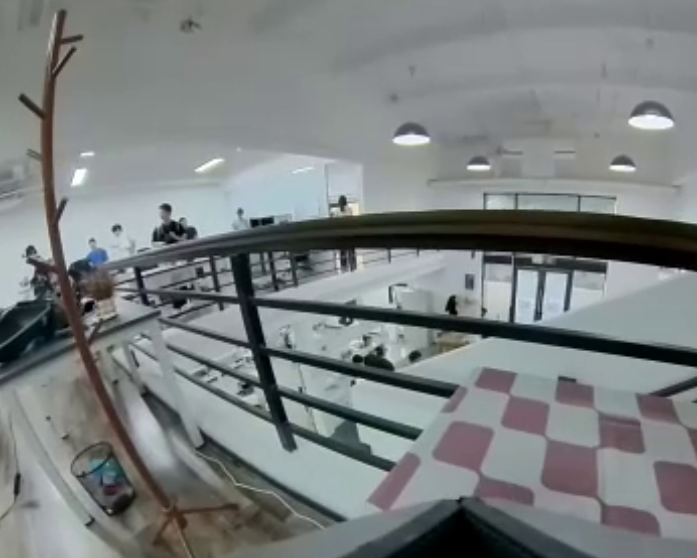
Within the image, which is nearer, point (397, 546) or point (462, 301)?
point (397, 546)

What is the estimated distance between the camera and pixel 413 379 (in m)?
0.727

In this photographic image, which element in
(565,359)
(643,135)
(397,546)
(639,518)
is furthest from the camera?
(643,135)

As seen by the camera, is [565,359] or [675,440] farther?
[565,359]

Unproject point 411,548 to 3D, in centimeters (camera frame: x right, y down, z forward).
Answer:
(1.2, 7.0, 6.0)

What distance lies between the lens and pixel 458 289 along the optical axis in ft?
22.712

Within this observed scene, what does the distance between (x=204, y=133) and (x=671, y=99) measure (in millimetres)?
6453

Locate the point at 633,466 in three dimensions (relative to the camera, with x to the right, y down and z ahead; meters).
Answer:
(0.313, 0.206, 0.199)

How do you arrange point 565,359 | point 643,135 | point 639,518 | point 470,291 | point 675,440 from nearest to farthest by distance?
point 639,518
point 675,440
point 565,359
point 643,135
point 470,291

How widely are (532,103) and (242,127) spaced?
438.7 centimetres

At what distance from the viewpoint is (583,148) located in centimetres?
450.6

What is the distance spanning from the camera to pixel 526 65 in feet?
11.234

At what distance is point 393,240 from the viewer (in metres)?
0.664

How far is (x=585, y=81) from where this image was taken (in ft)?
10.665

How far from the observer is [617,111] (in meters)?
3.512

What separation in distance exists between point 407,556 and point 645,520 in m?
0.306

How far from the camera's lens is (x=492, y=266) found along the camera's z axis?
644.8 centimetres

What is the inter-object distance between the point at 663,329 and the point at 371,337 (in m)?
5.082

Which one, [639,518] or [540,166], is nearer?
[639,518]

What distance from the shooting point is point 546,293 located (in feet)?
18.087

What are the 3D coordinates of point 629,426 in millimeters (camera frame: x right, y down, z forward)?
(371, 190, 261)

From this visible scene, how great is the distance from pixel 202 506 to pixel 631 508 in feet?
5.166

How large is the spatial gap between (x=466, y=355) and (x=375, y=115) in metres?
4.551
